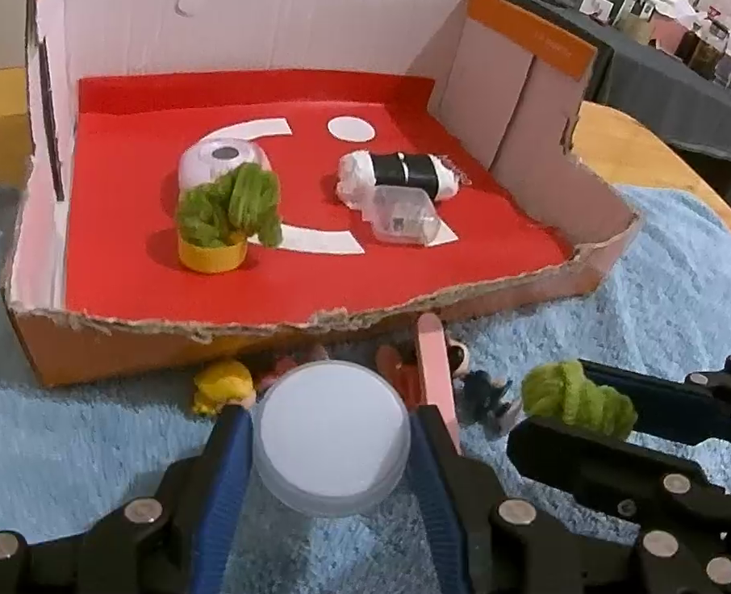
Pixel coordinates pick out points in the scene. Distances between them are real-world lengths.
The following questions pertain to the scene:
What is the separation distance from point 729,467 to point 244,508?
23.7 cm

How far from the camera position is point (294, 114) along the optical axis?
1.031 feet

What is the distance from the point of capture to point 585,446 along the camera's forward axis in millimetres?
110

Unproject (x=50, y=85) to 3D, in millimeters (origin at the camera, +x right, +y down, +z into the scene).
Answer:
(-138, -94, 171)

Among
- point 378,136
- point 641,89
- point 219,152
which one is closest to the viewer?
point 219,152

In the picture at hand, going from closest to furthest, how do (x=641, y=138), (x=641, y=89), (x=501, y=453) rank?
1. (x=501, y=453)
2. (x=641, y=138)
3. (x=641, y=89)

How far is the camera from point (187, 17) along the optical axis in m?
0.248

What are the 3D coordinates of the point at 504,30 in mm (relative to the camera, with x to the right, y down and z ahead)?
(95, -175, 283)

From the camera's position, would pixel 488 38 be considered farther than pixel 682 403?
Yes

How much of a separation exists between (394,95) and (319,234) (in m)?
0.172

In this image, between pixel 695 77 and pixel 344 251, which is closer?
pixel 344 251

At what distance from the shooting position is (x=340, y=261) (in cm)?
21.9

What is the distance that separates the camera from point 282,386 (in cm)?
11.7

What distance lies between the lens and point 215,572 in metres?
0.074

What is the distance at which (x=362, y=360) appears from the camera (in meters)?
0.190

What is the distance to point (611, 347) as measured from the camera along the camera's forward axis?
0.231 m

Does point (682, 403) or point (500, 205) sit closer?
point (682, 403)

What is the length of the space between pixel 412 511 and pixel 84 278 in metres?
0.154

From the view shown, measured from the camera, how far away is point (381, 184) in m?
0.250

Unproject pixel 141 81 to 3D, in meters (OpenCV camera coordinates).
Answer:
(-0.136, -0.133, 0.261)

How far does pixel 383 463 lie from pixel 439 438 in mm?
15

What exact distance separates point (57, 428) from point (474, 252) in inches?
7.96

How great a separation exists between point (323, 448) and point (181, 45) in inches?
10.30
